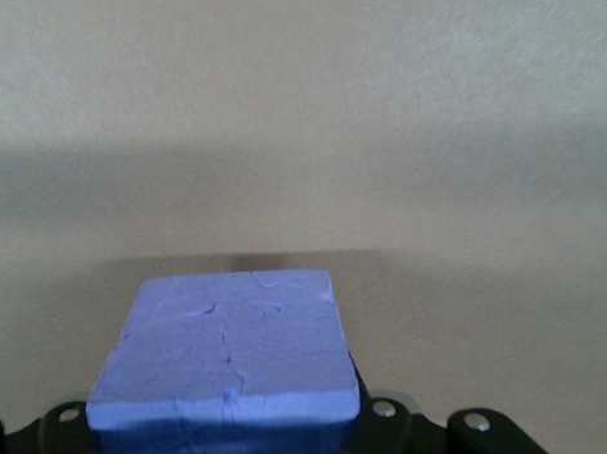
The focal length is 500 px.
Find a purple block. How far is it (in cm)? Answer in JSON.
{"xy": [226, 384], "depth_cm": 10.4}
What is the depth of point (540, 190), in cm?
19.5
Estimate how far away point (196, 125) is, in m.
0.20
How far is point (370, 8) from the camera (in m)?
0.19
